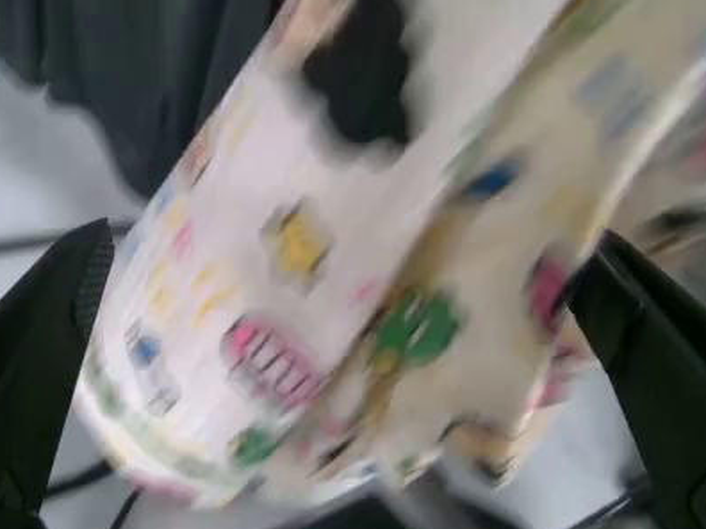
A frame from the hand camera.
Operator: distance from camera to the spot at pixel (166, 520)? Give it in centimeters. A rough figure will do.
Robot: 76
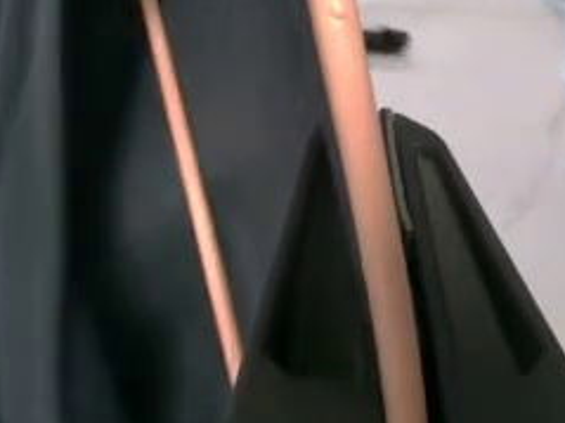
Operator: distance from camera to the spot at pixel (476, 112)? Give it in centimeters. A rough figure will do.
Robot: 138
